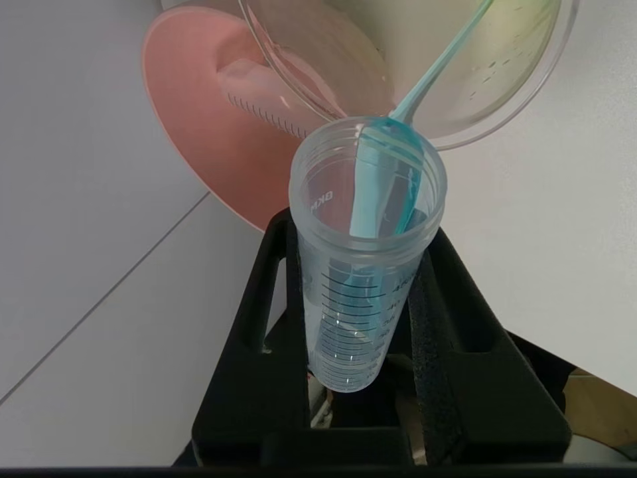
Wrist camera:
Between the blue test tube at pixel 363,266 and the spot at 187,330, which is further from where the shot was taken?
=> It's the spot at 187,330.
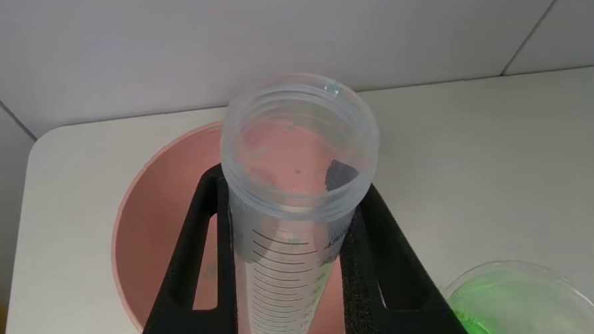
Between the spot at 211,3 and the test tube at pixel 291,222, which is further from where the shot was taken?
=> It's the spot at 211,3.
